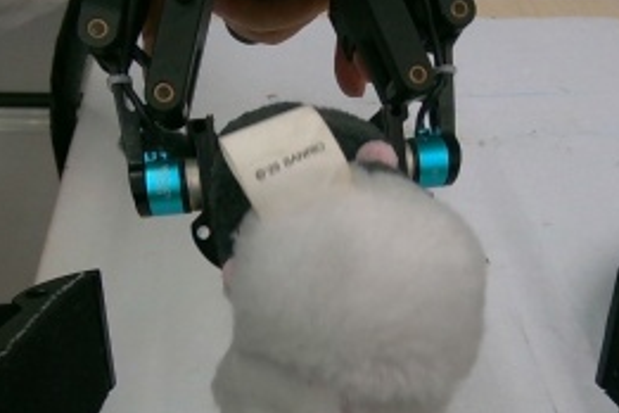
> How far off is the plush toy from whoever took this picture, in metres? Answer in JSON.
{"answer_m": 0.080}
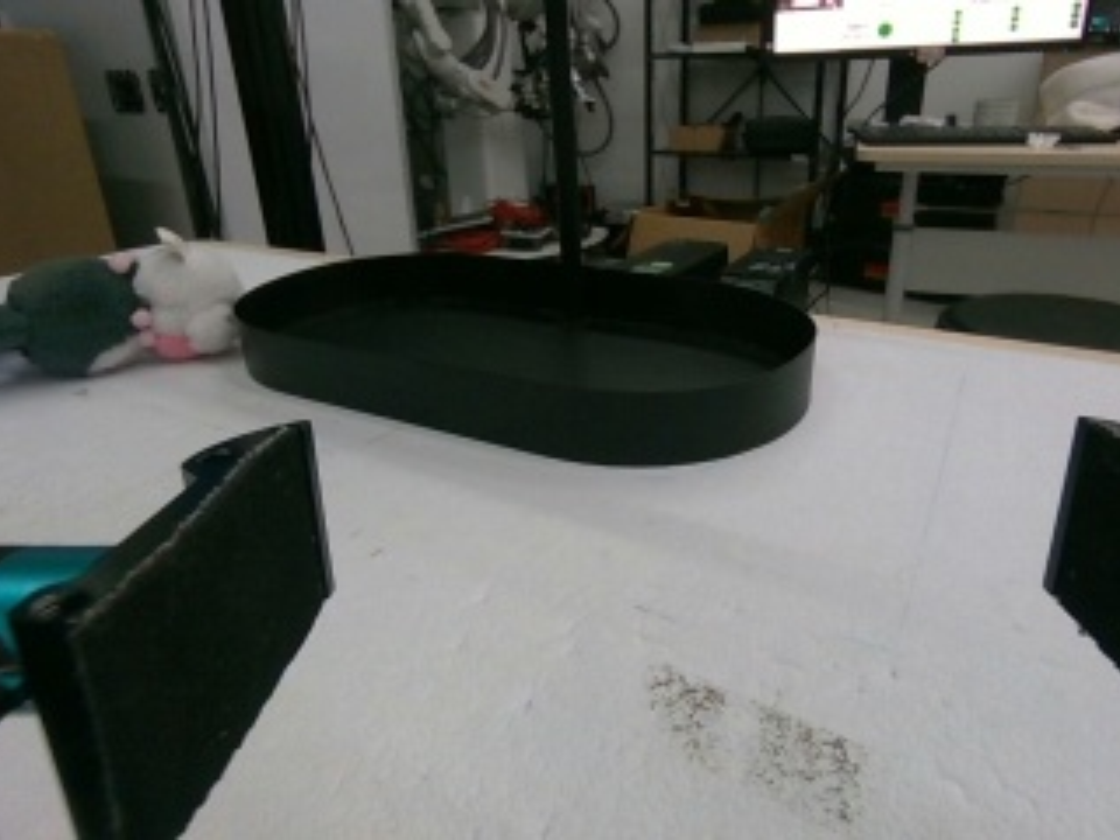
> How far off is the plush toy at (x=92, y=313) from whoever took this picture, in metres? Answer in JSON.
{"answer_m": 0.361}
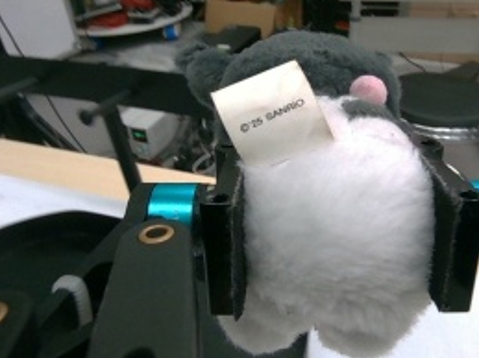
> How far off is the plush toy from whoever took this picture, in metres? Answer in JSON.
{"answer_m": 0.077}
